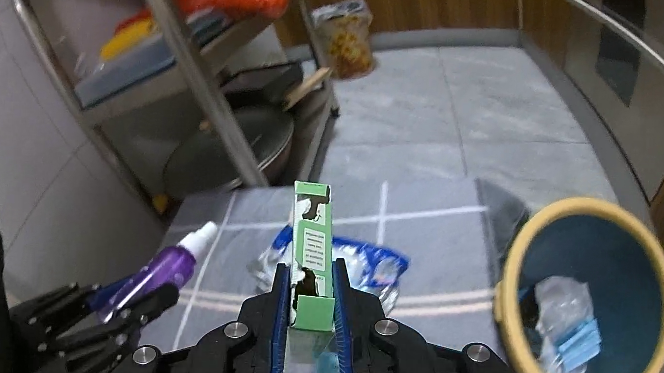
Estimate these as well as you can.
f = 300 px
> Does the green-edged cardboard box have a width larger than 2.5 cm?
No.
> Range to the green-edged cardboard box, in cm? A rough figure will do. Reply in plain English.
Around 11 cm.
> What depth does the camera see the bin near (342, 23) at, in cm? A rough figure will do. Reply in plain English.
Depth: 100 cm.
